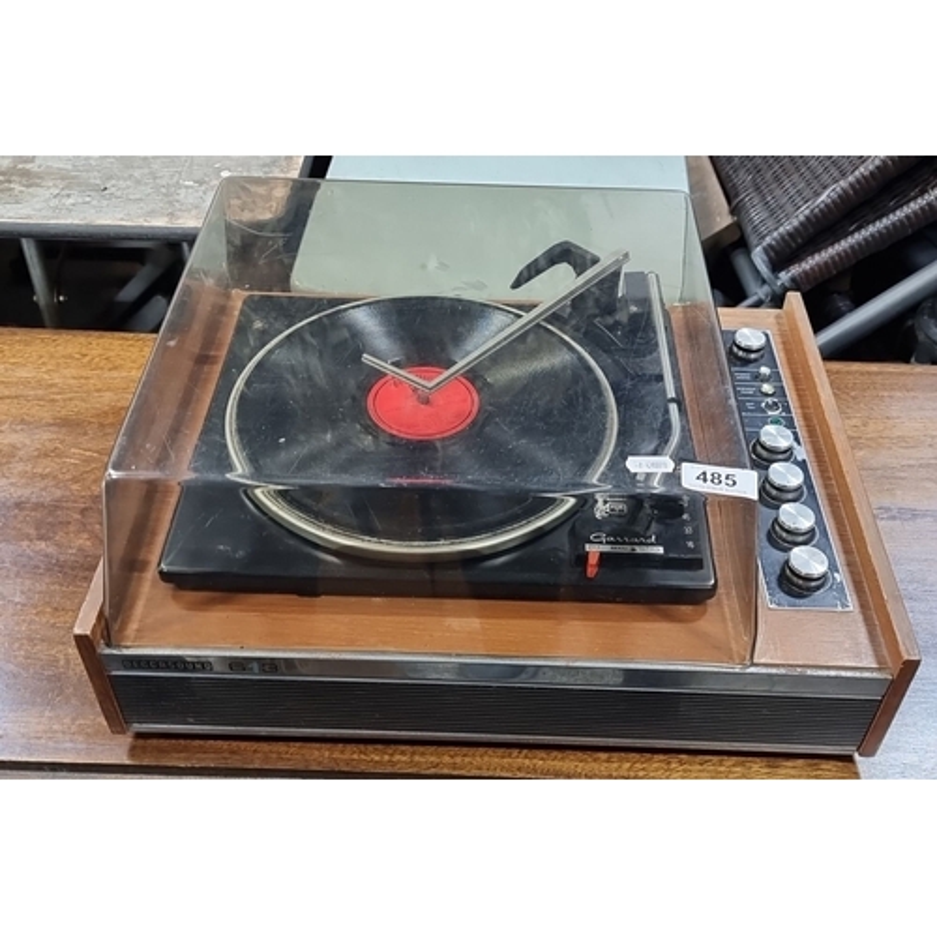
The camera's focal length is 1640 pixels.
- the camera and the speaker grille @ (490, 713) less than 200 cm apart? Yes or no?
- Yes.
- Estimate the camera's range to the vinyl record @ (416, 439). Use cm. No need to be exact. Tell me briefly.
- It's roughly 110 cm from the lens.
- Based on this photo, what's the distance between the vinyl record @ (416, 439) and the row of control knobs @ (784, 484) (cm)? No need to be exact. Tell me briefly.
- Somewhere around 26 cm.
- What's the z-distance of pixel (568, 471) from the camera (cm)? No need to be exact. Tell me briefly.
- The camera is 107 cm from pixel (568, 471).
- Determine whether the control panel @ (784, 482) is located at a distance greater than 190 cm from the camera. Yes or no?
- No.
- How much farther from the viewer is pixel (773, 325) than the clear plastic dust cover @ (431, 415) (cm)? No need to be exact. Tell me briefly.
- Depth difference is 22 cm.
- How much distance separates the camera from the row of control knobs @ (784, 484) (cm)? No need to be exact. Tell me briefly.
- Maybe 114 cm.
